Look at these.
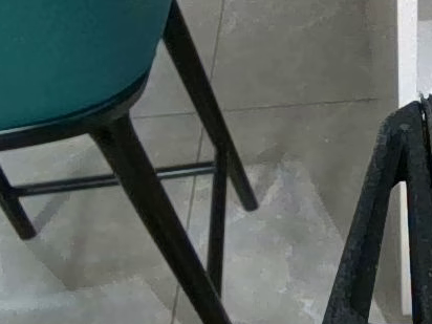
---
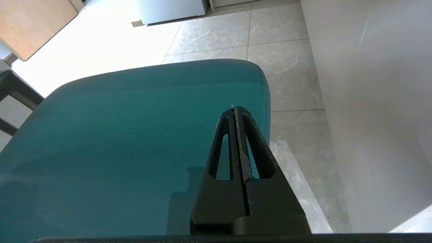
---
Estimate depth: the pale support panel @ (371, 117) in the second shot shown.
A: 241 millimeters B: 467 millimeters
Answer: B
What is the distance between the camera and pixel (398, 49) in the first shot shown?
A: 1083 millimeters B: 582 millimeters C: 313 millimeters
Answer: B
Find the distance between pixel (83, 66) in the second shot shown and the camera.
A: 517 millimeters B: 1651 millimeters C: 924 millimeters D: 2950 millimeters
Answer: B
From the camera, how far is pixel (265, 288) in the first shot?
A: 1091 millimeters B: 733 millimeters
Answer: A
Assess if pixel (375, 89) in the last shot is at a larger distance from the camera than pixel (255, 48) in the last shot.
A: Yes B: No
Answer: B
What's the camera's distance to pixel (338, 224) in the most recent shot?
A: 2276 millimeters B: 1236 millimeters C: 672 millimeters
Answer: C
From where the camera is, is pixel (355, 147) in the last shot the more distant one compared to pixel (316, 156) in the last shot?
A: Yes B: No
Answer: B
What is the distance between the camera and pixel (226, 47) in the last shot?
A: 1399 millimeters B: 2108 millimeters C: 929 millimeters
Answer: A
